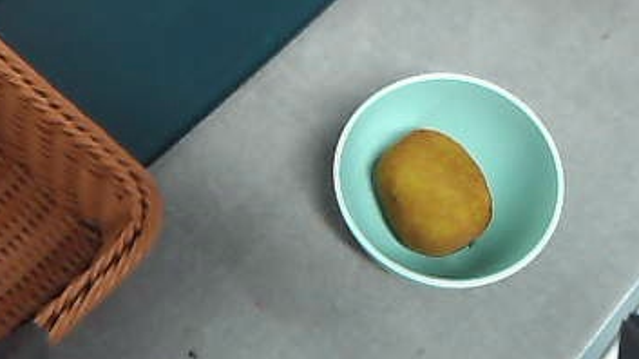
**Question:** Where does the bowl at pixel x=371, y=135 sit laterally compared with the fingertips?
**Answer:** Roughly 1.9 cm right for the bowl at pixel x=371, y=135.

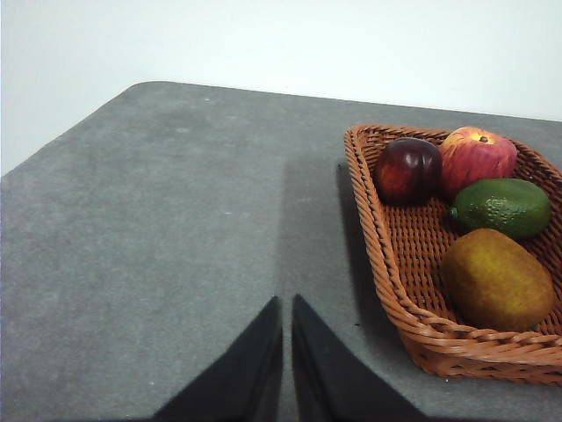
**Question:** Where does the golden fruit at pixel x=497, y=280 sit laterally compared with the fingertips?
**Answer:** Roughly 12.9 cm right for the golden fruit at pixel x=497, y=280.

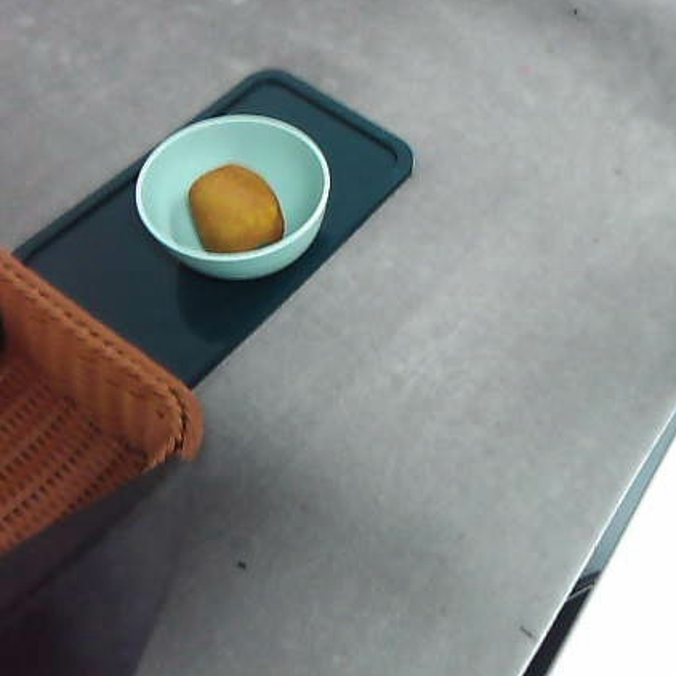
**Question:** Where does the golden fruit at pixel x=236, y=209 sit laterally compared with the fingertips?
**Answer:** Roughly 13.8 cm left for the golden fruit at pixel x=236, y=209.

